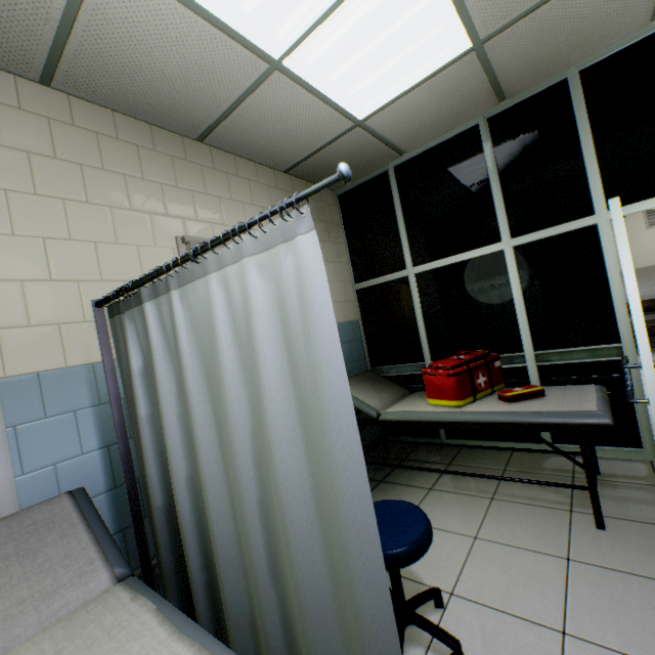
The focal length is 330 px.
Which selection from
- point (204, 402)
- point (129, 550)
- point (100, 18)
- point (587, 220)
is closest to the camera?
point (204, 402)

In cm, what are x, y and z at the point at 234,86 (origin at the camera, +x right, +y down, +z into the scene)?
(-63, -165, 224)

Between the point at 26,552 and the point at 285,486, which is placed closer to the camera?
the point at 285,486

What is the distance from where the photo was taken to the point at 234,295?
109cm

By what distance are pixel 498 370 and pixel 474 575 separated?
1.58m

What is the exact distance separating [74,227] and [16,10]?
1.00m

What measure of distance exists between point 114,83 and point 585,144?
139 inches

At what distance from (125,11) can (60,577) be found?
8.43 ft

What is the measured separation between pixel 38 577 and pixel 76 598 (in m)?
0.17

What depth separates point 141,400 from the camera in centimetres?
152

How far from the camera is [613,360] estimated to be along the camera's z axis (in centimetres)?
276

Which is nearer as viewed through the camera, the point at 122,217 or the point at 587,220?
the point at 122,217

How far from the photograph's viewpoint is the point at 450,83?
262 cm

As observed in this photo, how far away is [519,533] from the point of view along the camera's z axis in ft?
6.98

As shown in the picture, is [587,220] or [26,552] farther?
[587,220]

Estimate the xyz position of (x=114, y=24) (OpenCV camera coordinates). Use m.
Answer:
(-1.10, -1.57, 1.69)

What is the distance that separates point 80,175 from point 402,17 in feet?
7.22

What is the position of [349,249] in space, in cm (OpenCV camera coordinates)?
(29, -102, 425)

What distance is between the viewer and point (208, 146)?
2840 millimetres

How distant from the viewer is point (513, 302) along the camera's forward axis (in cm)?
317

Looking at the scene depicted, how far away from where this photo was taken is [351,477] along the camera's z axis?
88 centimetres

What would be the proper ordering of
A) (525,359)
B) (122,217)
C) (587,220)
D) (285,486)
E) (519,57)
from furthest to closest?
(525,359) → (587,220) → (519,57) → (122,217) → (285,486)

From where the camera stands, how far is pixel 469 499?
2600mm
